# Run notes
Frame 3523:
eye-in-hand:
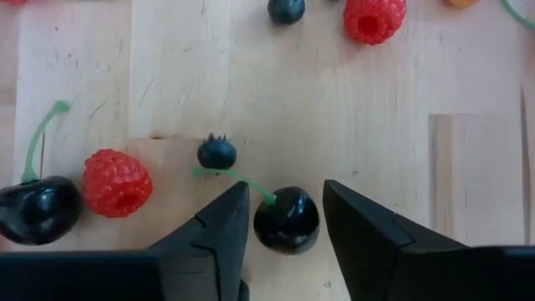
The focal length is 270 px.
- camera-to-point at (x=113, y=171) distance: 98 mm
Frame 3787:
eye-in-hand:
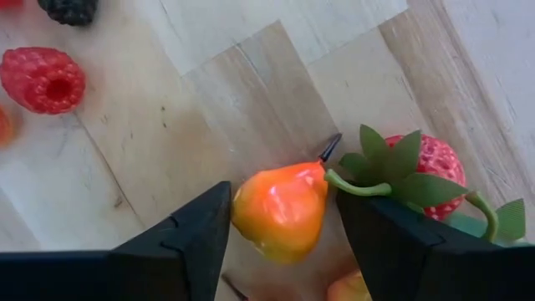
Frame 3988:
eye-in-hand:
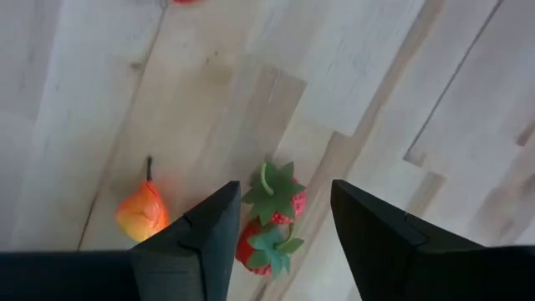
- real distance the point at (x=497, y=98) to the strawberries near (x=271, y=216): 177 mm
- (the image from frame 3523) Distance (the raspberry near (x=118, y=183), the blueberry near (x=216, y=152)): 37 mm
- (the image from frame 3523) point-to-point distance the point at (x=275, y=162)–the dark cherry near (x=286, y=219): 28 mm
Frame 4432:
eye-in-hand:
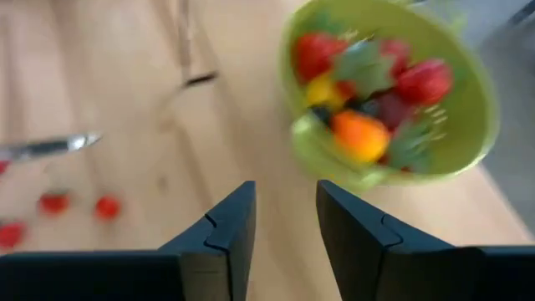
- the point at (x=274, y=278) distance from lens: 317 mm
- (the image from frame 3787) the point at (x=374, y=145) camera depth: 94 mm
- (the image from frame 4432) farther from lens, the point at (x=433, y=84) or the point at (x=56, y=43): the point at (x=56, y=43)
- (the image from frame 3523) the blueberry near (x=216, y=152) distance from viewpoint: 111 mm
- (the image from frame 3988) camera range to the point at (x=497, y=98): 188 mm
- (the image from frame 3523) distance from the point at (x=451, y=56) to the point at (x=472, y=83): 15 mm
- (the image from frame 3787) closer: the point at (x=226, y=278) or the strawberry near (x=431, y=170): the strawberry near (x=431, y=170)
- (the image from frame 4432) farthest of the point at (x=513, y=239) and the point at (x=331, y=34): the point at (x=513, y=239)
